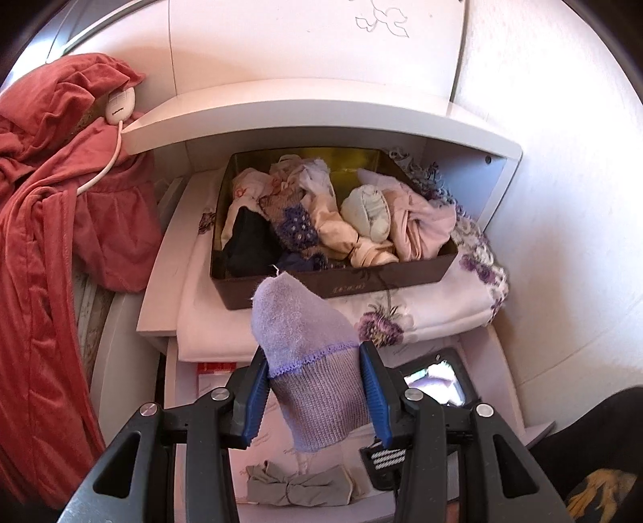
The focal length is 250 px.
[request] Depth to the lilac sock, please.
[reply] 9.6 cm
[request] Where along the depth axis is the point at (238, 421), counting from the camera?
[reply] 6.5 cm
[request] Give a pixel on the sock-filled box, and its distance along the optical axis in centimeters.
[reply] (350, 284), 25.2 cm
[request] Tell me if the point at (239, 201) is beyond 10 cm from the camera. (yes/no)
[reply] yes
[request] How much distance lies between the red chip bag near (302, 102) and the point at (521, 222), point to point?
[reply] The camera can't see the red chip bag from here.
